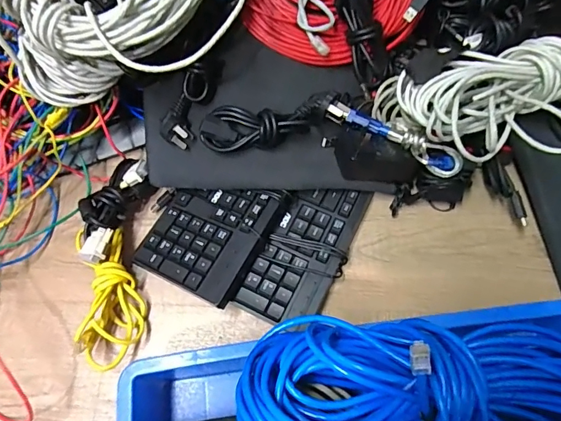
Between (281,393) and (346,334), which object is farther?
(346,334)

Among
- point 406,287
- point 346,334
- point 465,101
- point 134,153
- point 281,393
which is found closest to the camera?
point 281,393

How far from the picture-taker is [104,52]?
38.0cm

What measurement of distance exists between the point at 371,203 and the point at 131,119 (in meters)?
0.33

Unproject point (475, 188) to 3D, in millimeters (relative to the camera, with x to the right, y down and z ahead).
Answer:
(242, -27, 533)

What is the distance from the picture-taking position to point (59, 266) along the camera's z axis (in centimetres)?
52.2

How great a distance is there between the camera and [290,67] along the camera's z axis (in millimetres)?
510

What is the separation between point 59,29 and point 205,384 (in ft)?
1.22

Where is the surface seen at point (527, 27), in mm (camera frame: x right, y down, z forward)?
(284, -211, 495)

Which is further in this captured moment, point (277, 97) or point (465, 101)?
point (277, 97)

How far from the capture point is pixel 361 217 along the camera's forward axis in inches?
20.50

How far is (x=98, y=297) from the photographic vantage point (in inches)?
18.03

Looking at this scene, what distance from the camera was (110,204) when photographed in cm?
49.8

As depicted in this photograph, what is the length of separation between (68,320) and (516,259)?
0.51 m

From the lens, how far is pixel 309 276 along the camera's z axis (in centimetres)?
47.5

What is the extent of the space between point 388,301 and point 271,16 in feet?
1.17

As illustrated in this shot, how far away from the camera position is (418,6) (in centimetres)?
47.9

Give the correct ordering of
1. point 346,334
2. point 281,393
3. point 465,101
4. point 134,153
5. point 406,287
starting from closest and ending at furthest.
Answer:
1. point 281,393
2. point 346,334
3. point 465,101
4. point 406,287
5. point 134,153

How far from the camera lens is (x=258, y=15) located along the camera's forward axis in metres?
0.51

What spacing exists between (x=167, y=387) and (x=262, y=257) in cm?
17.0

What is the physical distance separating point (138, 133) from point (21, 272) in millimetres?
221

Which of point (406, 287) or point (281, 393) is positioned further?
point (406, 287)

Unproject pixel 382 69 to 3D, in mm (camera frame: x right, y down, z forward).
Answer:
(121, -167, 510)
